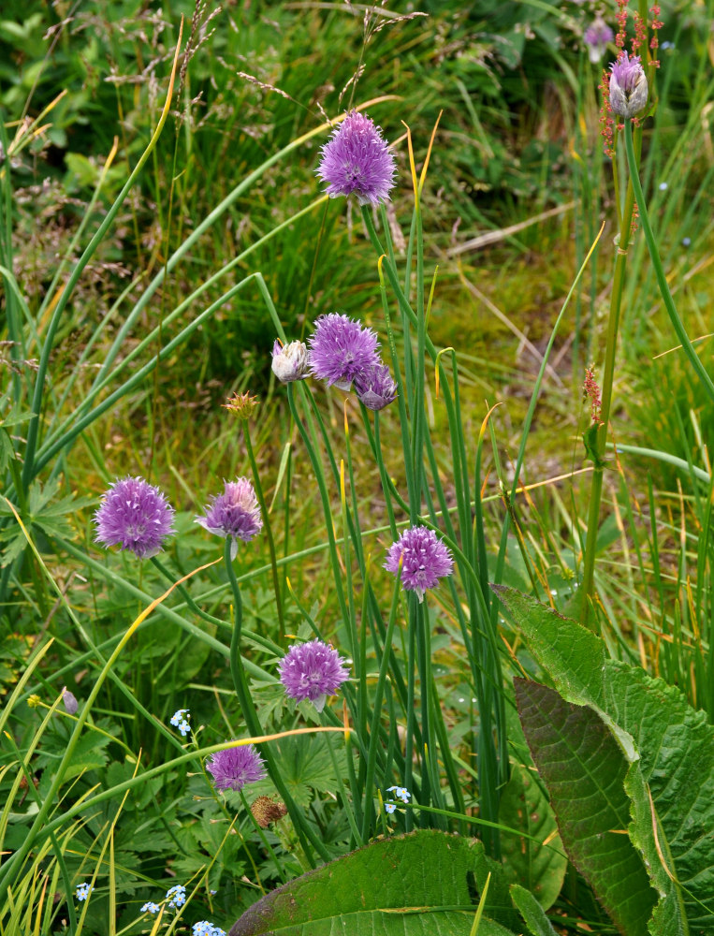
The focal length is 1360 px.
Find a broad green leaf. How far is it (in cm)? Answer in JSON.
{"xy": [527, 850], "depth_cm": 55.0}
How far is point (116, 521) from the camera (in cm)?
44.9
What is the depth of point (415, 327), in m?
0.509
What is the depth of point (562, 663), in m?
0.507
